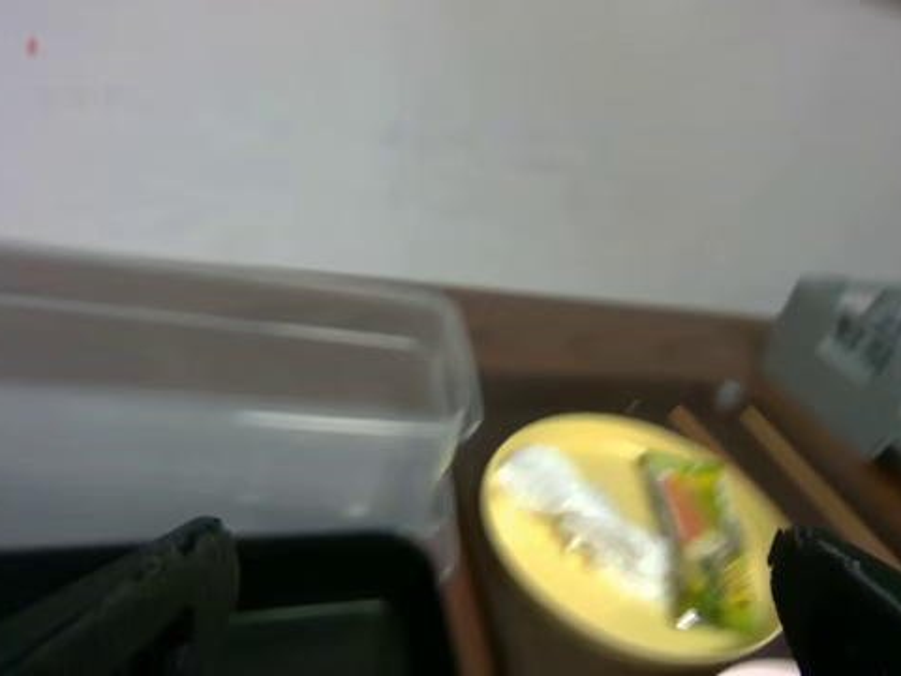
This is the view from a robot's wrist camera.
Along the approach direction, how far is the plate at column 622, row 620 past the fingertips? ~14 cm
Left/right offset of the plate at column 622, row 620 with respect to the end effector? right: 6 cm
